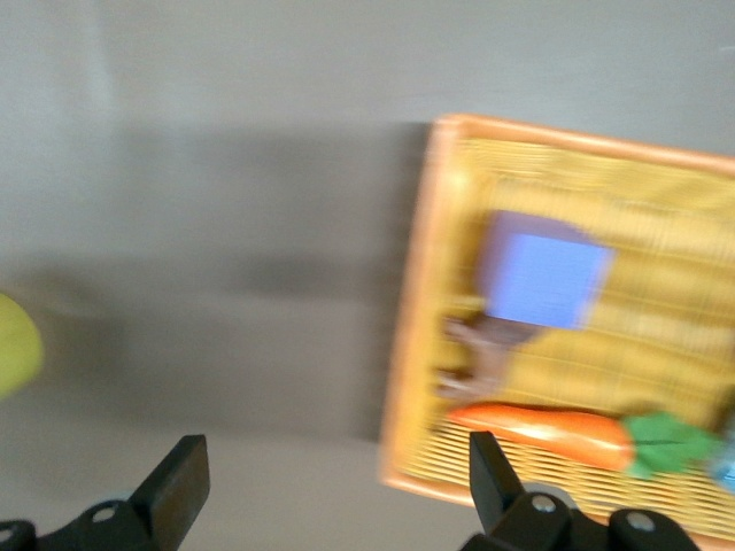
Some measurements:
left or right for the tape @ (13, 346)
Should be left.
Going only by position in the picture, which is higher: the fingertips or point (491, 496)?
In the picture, the fingertips appear higher than point (491, 496).
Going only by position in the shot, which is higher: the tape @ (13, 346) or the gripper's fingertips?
The tape @ (13, 346) is higher in the shot.
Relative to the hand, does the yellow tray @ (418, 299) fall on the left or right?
Right, judging by the image.
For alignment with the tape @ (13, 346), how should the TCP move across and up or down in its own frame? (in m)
Aligning the claw with the tape @ (13, 346) in gripper coordinates takes 0.308 metres to the left and 0.029 metres down.
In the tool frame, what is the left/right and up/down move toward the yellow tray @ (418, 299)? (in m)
Go 0.045 metres to the right and 0.029 metres up.
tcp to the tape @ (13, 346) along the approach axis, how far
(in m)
Approximately 0.233 metres.
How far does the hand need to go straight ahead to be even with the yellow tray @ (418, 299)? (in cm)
Looks like 14.1 centimetres.
